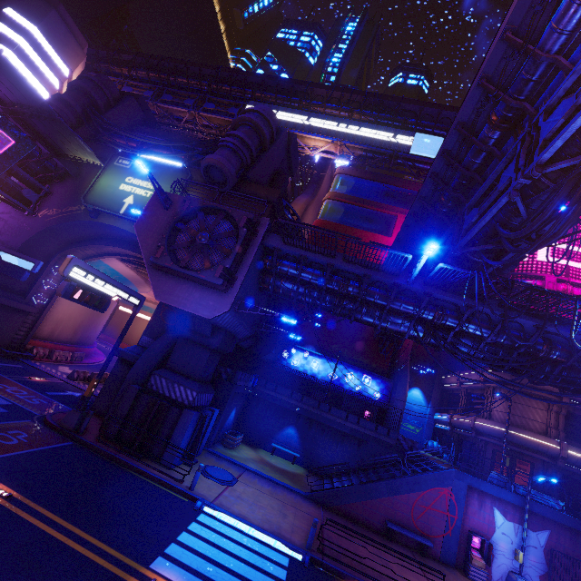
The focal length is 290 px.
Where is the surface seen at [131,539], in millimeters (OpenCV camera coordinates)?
(-4833, 7559, 8812)

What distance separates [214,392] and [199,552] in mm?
9189

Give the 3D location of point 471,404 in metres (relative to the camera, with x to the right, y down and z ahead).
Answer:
(18.72, 11.78, 30.03)

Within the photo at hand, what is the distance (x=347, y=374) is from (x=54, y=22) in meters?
60.9

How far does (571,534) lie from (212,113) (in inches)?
2289

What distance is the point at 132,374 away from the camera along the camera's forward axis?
16.9m

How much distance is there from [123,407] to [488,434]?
27647mm

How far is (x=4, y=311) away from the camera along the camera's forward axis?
22.9m

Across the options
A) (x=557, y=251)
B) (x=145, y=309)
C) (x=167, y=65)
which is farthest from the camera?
(x=145, y=309)

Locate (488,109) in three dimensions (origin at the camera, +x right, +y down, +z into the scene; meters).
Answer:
(8.11, -7.40, 11.88)

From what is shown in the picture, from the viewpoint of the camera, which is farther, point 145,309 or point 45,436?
point 145,309

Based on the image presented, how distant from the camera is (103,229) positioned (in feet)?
79.6

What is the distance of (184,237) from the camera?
50.3ft

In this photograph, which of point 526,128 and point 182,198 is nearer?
point 526,128

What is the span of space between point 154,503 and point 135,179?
22.3 meters

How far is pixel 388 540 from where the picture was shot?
52.0ft

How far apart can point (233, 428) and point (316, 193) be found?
4270 centimetres

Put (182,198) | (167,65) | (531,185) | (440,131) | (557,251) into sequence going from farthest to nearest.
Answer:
(167,65), (440,131), (557,251), (182,198), (531,185)

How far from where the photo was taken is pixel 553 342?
1381 cm

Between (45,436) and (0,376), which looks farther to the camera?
(0,376)

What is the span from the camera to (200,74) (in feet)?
156

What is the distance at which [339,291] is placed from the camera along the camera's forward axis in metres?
15.9

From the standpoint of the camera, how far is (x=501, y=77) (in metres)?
10.8
